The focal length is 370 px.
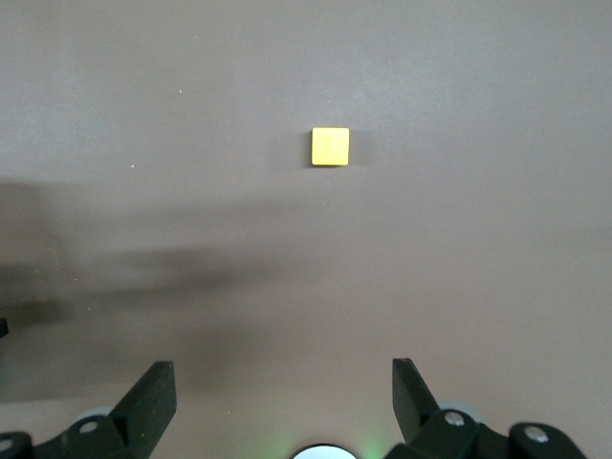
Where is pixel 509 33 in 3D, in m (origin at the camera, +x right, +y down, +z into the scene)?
(0.282, -0.277, 0.515)

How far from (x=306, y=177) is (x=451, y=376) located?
42.6cm

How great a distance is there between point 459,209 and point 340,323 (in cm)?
26.5

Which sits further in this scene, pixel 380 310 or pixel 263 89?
pixel 380 310

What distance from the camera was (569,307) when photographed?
0.61m

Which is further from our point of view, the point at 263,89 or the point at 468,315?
the point at 468,315

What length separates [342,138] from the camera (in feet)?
1.67

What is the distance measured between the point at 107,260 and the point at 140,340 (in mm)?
149

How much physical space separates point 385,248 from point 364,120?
0.656 feet

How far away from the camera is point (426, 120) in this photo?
21.41 inches

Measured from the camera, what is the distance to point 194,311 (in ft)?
2.02

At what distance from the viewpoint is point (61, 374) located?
0.65 metres

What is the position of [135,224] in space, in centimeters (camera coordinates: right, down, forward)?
(-27.4, -1.1, 58.4)

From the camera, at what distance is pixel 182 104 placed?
1.777 feet

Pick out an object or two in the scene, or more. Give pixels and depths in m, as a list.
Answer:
- block (330, 146): 0.511 m

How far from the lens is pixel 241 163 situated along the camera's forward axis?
56.1cm

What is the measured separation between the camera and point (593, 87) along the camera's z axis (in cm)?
53.0

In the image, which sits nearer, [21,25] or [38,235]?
[21,25]
